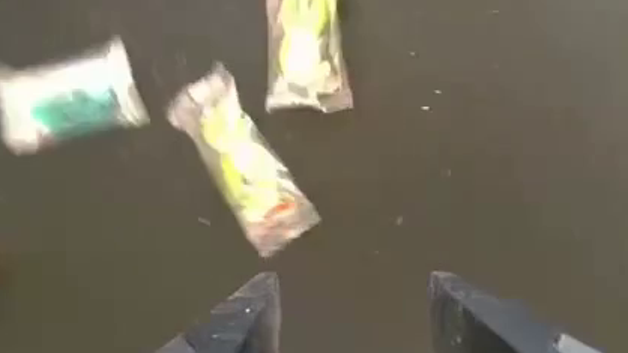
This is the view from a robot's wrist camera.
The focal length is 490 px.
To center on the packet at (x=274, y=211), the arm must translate left.
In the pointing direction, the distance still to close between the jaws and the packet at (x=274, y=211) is 10 cm.
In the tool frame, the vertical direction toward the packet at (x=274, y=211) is down.
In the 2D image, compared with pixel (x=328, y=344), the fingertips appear higher.
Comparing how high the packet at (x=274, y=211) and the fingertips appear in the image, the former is higher.
